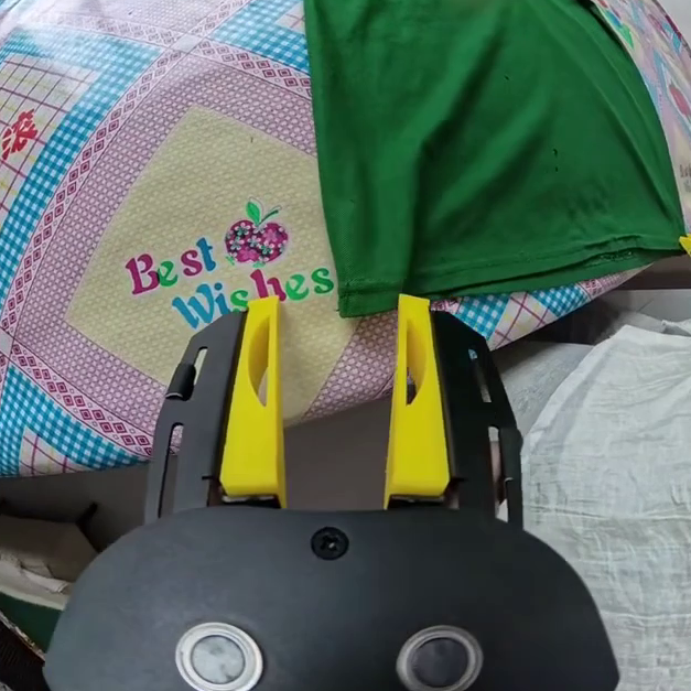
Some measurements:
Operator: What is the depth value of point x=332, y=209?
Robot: 18.5 cm
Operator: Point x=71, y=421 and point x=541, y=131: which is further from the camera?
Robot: point x=541, y=131
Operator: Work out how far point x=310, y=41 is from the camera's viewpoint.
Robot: 16.2 cm
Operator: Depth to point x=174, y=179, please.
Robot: 16.7 cm
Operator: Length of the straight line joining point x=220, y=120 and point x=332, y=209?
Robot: 10.4 cm
